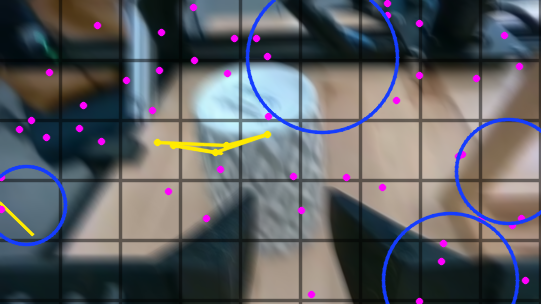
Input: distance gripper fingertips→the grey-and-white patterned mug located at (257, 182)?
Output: Around 3.4cm.
